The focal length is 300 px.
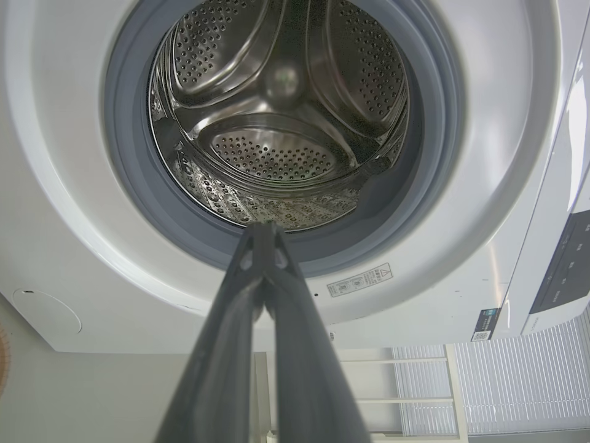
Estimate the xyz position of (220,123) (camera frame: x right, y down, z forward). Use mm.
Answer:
(-166, -217, 657)

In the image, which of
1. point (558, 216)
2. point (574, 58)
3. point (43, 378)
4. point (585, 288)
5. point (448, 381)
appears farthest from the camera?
point (448, 381)

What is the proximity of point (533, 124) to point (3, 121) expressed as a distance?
19.23 inches

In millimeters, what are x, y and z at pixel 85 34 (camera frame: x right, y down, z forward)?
(-181, -163, 240)

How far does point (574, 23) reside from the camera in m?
0.224

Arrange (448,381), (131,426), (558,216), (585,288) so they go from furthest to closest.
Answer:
1. (448,381)
2. (131,426)
3. (585,288)
4. (558,216)

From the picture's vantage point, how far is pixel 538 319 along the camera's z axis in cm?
41.5

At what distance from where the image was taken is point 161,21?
0.776 ft

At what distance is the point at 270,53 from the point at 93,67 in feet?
1.281

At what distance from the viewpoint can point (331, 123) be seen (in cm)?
65.9

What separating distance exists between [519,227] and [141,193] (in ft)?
1.324

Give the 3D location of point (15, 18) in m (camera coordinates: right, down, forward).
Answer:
(-0.231, -0.169, 0.219)

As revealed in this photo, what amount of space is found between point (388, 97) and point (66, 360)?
32.20 inches

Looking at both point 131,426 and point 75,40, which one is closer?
point 75,40

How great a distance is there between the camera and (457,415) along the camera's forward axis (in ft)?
7.350

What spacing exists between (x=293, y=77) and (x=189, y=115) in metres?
0.241

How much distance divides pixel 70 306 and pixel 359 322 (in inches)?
16.34

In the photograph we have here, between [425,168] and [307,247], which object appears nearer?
[425,168]

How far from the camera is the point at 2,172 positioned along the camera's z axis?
0.968 ft

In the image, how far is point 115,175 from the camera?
31.8 cm

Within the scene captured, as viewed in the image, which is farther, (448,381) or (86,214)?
(448,381)

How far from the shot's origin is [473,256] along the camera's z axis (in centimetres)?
34.6

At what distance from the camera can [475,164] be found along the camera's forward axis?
0.994 ft
